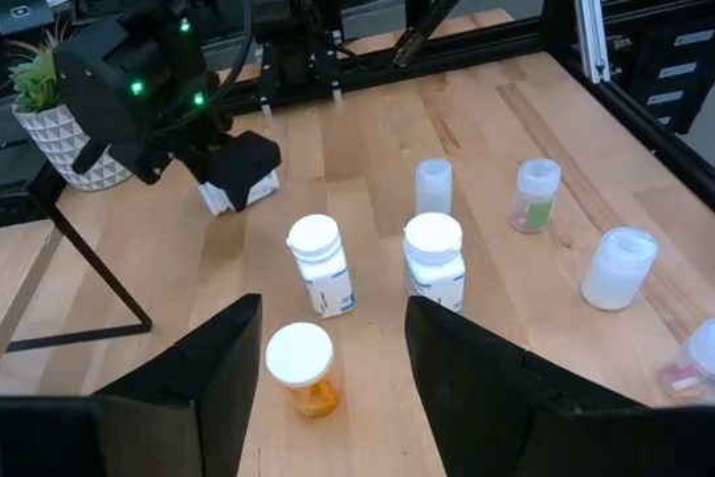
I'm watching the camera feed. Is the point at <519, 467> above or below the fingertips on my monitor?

below

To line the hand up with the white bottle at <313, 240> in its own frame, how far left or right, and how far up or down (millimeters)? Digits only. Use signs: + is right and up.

1, -54

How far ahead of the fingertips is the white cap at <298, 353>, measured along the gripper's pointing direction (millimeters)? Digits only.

148

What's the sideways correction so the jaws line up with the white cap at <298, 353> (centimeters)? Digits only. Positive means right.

-1.0

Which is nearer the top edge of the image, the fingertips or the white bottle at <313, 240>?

the white bottle at <313, 240>

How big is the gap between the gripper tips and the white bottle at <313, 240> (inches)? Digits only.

8.6

